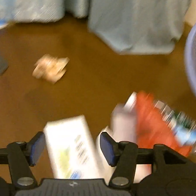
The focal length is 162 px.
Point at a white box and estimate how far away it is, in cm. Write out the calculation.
Position in the image: (71, 144)
Edge pixels: (48, 155), (94, 145)
Size in pixels = sqrt((94 - 48)**2 + (155 - 145)**2) = 47 px
Actual size ~ 8.0 cm
Depth = focal length * actual size / size in pixels = 162 * 8.0 / 47 = 27.6 cm
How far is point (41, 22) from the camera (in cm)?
61.5
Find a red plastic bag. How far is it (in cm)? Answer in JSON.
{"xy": [153, 122], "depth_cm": 22.6}
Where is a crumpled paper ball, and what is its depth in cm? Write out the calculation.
Position in the image: (50, 68)
Edge pixels: (35, 63), (65, 72)
Size in pixels = sqrt((65 - 35)**2 + (72 - 63)**2) = 31 px
Actual size ~ 7.8 cm
Depth = focal length * actual size / size in pixels = 162 * 7.8 / 31 = 40.8 cm
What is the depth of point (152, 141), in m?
0.217
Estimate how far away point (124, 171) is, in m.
0.069
